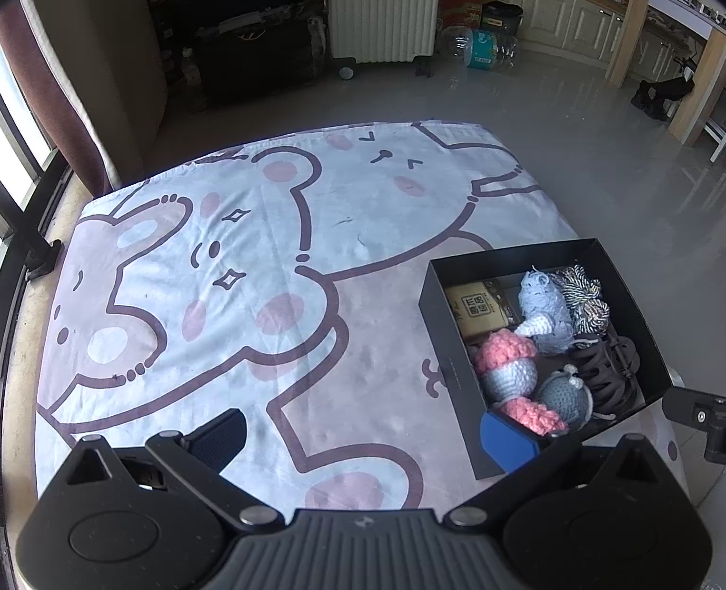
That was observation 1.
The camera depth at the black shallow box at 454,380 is 275 millimetres.
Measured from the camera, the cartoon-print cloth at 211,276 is 365 millimetres away.
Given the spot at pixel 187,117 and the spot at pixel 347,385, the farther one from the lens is the spot at pixel 187,117.
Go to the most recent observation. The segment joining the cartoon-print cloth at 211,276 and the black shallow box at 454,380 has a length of 272 millimetres.
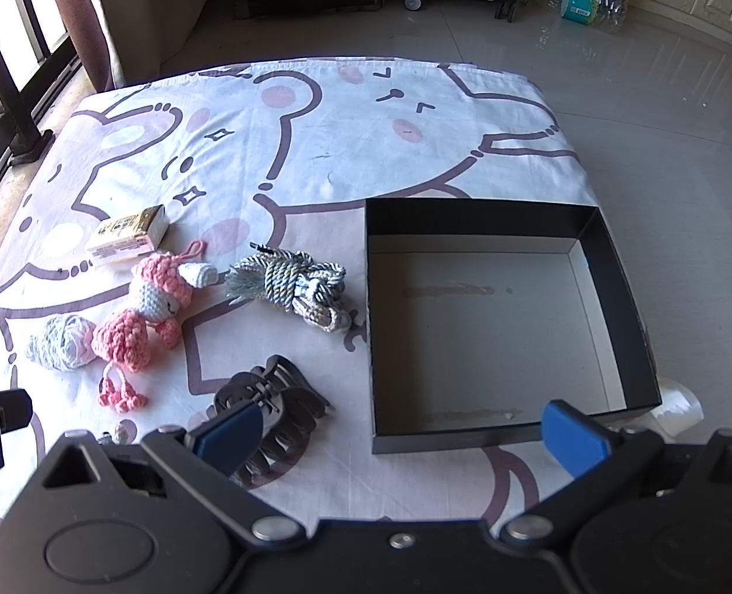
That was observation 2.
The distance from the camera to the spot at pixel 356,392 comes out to 316 millimetres.
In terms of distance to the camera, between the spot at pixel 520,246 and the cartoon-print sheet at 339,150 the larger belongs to the cartoon-print sheet at 339,150.
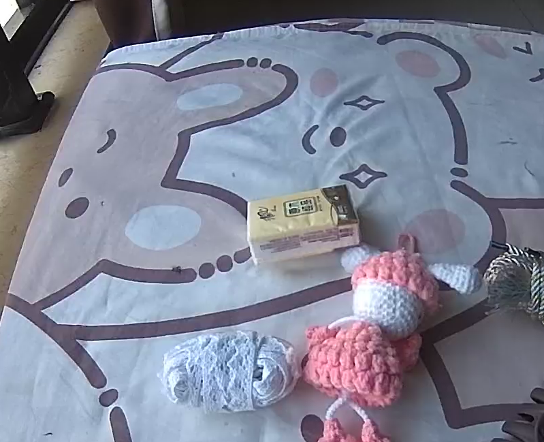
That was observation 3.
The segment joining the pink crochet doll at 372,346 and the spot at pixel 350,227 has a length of 93 millimetres.
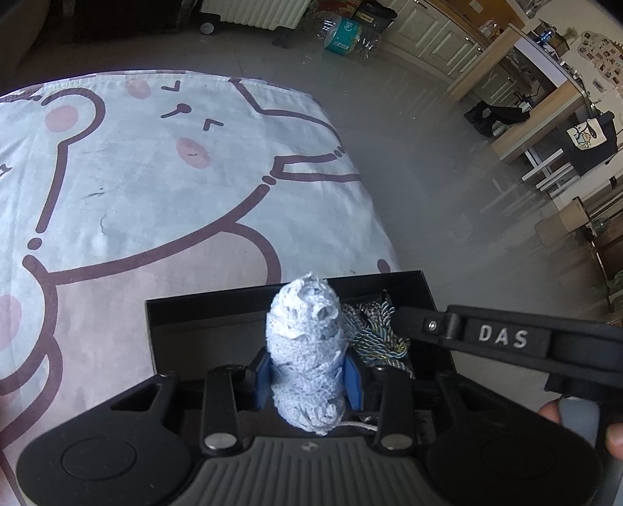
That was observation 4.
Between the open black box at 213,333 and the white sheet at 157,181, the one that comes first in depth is the open black box.
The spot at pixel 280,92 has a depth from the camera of 380 millimetres.
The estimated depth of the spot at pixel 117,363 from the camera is 158 millimetres.
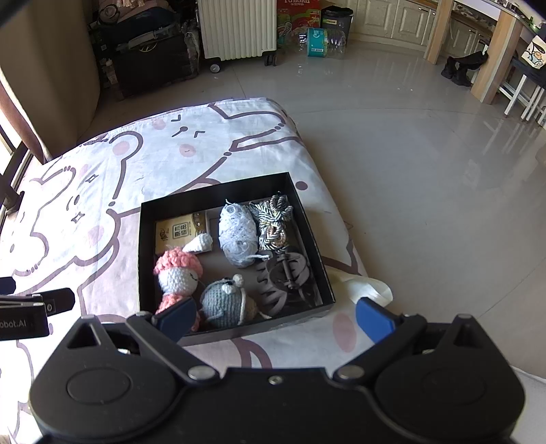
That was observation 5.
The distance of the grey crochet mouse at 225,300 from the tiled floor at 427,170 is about 726 millimetres.
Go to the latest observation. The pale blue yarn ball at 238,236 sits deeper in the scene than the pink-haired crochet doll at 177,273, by 51 millimetres.
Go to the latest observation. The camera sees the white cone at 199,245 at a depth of 266 millimetres.
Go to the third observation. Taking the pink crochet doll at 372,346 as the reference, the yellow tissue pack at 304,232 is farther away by 68 millimetres.
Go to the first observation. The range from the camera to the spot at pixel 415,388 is 297 millimetres.
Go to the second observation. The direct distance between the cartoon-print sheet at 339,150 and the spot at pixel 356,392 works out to 264 millimetres.
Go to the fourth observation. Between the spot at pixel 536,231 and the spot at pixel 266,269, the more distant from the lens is the spot at pixel 536,231.
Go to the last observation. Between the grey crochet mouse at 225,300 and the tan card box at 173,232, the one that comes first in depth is the grey crochet mouse.
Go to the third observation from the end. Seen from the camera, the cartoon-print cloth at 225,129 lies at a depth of 471 millimetres.
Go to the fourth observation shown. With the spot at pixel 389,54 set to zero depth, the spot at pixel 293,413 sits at -1346 millimetres.
